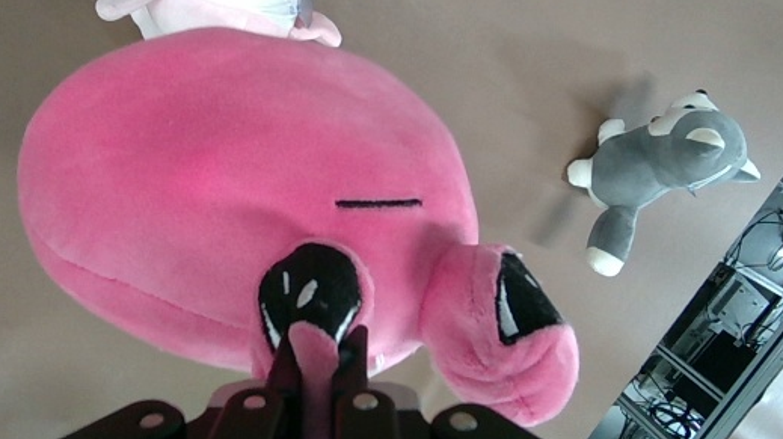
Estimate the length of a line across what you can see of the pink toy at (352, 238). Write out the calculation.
True span ≈ 17.5 cm
Edge pixels: (37, 114), (562, 321)
Span in pixels = sqrt((562 - 37)^2 + (321 - 114)^2) = 564 px
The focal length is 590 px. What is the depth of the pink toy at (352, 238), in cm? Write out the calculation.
Distance = focal length * true span / span in pixels = 590 * 17.5 / 564 = 18.3 cm
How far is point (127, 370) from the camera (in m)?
0.643
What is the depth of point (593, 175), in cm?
80.2
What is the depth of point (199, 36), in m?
0.205
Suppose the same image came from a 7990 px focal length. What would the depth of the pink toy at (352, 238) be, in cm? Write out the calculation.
Distance = focal length * true span / span in pixels = 7990 * 17.5 / 564 = 247.9 cm
